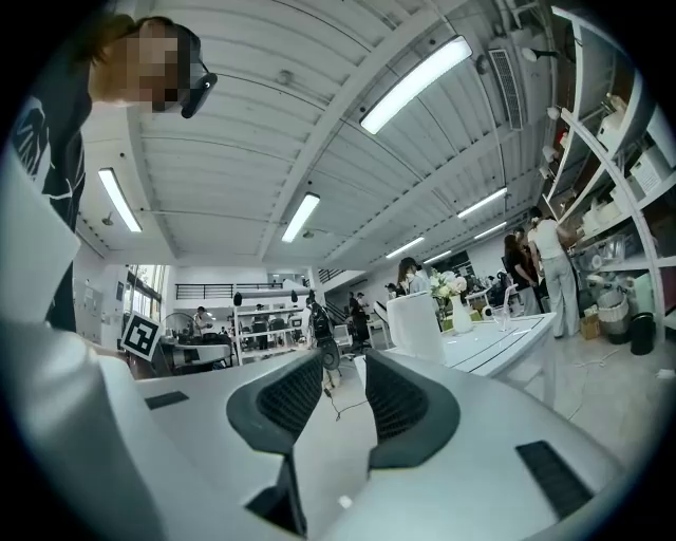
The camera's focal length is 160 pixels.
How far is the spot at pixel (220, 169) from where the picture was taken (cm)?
151.8
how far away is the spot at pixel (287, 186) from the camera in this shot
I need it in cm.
198.4
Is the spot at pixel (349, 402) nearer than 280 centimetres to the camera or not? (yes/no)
yes
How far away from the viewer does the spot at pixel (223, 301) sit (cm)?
535.1
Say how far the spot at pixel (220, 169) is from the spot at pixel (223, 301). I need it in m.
5.473
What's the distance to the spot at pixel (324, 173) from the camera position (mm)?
2035
